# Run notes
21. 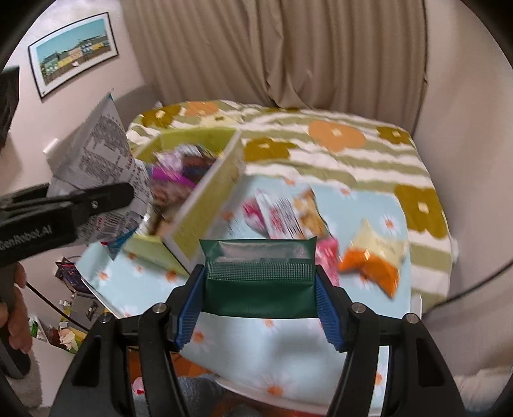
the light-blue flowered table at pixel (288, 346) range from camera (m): 0.24
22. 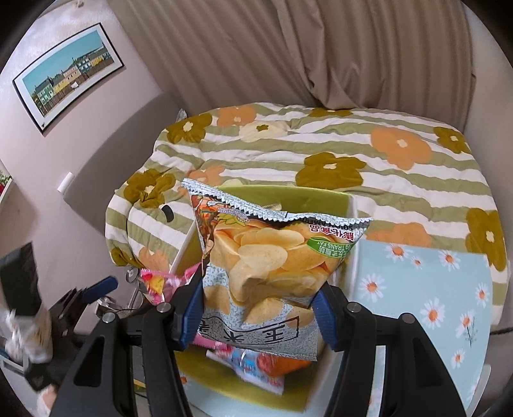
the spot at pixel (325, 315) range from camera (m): 0.08
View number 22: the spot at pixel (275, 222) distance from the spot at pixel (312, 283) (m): 0.03
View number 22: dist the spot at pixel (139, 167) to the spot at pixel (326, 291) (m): 1.27
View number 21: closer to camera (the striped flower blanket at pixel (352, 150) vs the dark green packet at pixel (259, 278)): dark green packet
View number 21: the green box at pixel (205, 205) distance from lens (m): 0.32
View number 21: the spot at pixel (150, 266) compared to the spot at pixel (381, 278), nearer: spot at pixel (381, 278)
